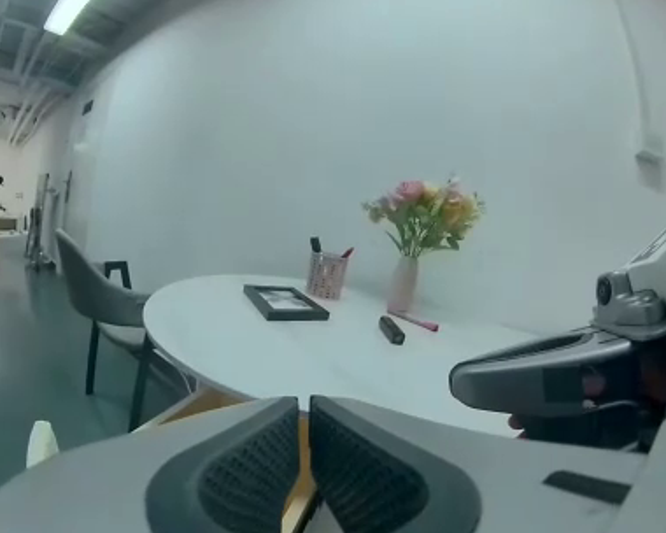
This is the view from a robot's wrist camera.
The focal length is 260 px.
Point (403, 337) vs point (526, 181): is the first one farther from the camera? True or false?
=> false
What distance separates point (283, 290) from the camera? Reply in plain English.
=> Roughly 56.6 cm from the viewpoint.
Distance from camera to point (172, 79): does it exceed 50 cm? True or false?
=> true
